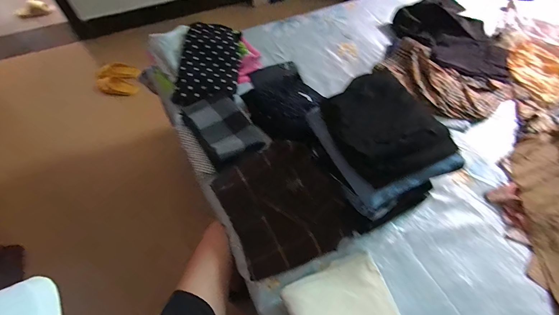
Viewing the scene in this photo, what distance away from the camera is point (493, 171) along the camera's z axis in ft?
2.43

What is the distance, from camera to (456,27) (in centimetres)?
105.1

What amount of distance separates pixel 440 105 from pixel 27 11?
2.59 metres

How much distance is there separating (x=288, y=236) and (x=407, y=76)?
0.62 meters

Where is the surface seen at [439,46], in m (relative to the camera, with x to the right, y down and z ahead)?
(0.603, -0.419, 1.012)

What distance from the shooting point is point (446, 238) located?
65.1cm

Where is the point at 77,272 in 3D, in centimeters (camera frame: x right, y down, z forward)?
(-79.4, 45.1, 105.7)

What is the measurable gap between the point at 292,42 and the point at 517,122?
781 millimetres

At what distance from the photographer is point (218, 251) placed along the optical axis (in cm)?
62.4

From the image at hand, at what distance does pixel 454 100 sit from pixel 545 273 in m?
0.50

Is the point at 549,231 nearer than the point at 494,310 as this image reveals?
No

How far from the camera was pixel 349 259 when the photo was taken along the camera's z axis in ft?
1.96

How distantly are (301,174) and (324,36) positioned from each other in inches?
24.51

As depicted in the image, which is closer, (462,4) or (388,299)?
(388,299)

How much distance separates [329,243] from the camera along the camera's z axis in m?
0.61

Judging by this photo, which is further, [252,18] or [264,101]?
[252,18]

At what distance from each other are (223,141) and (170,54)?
347 mm

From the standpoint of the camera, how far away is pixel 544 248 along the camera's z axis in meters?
0.65

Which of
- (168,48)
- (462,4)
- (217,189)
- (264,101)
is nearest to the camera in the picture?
(217,189)

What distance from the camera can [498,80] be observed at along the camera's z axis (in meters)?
0.92

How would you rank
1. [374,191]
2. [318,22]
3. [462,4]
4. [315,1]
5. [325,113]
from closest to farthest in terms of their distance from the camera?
[374,191] < [325,113] < [318,22] < [462,4] < [315,1]

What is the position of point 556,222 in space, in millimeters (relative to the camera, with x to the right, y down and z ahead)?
(671, 156, 650)

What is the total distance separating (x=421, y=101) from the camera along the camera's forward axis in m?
0.83
